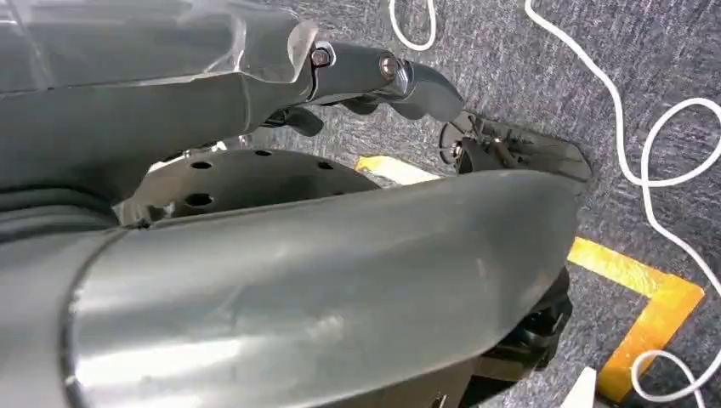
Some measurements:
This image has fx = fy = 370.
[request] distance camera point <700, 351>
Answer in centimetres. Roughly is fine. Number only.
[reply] 52
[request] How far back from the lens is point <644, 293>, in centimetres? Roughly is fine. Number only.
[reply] 54
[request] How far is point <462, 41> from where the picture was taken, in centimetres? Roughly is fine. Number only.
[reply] 59
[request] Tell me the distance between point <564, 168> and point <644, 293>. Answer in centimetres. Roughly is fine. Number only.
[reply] 22
